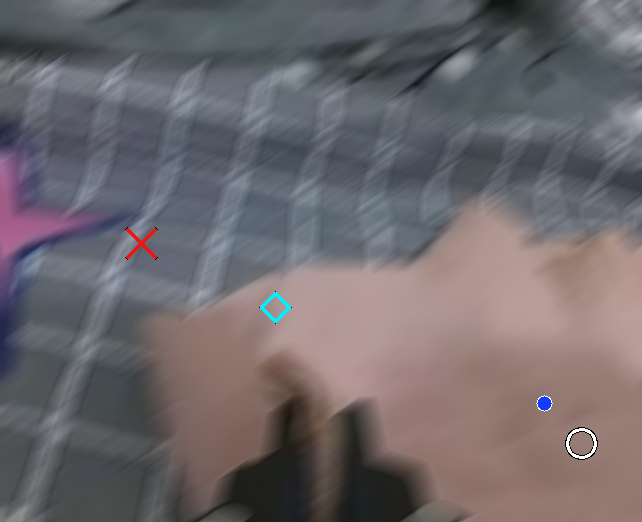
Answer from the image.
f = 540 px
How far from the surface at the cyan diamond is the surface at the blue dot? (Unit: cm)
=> 12.1
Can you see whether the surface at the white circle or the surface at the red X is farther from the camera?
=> surface at the red X
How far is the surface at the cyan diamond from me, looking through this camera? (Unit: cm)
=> 22.4
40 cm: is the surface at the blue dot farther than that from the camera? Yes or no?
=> no
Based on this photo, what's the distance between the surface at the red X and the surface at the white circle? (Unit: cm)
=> 21.5
